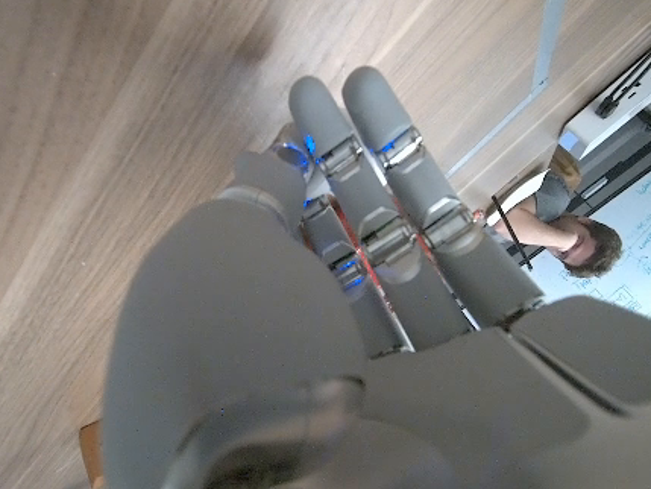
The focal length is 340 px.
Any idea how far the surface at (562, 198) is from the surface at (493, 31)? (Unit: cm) Around 136.0 cm, point to point.
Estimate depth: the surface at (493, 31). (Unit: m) It's 0.254 m away.
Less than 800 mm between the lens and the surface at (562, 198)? no
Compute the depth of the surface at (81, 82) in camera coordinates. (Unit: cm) 11.7 cm from the camera.
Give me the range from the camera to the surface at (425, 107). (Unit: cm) 27.3 cm or so.
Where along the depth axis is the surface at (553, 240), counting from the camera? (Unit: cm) Roughly 133.5 cm from the viewpoint.
